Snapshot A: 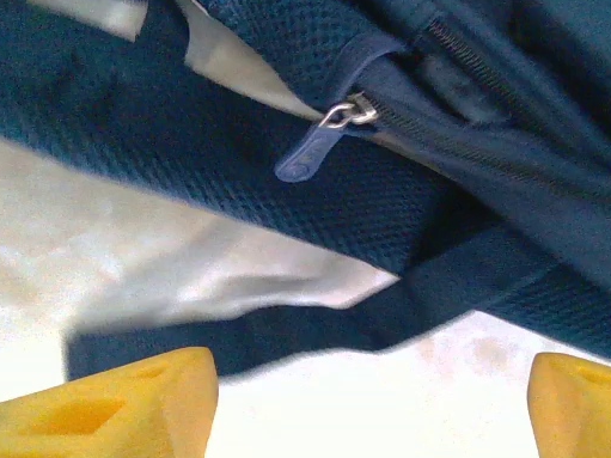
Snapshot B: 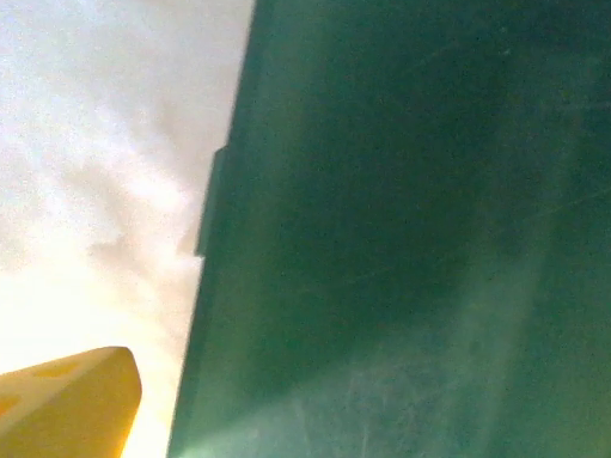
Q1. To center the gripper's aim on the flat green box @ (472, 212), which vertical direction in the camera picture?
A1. Up

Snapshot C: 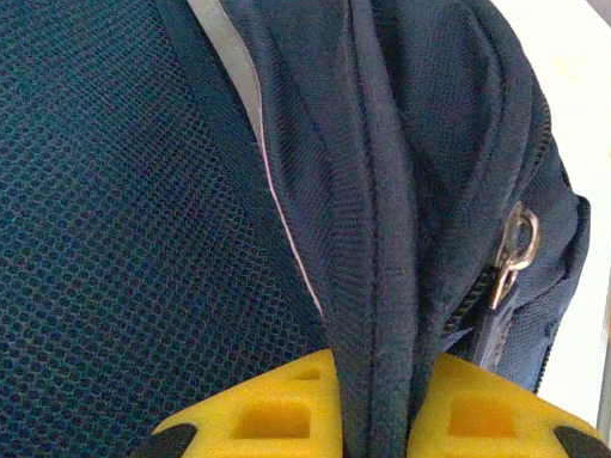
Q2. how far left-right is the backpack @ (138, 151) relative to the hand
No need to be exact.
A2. Left by 7 centimeters

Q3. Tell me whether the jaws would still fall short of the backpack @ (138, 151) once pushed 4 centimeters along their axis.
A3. Yes

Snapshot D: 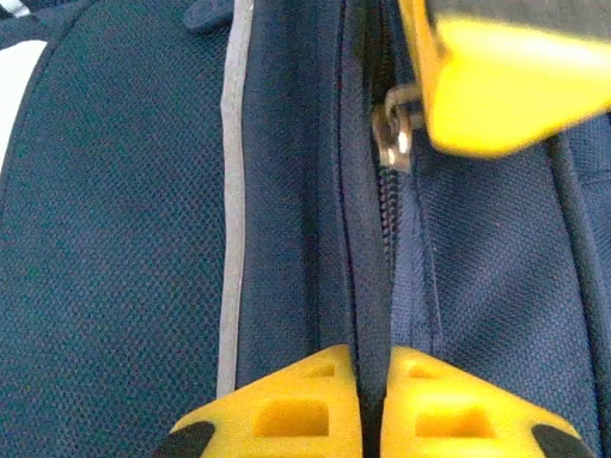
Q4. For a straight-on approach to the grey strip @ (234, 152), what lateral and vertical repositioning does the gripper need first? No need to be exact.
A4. Left by 4 centimeters, up by 3 centimeters

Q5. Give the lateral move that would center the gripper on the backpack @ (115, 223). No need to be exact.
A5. Left by 8 centimeters

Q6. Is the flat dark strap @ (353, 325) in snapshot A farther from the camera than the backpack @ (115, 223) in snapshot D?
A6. Yes

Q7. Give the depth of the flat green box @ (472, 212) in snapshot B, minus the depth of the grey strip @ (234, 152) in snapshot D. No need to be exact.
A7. -5 centimeters

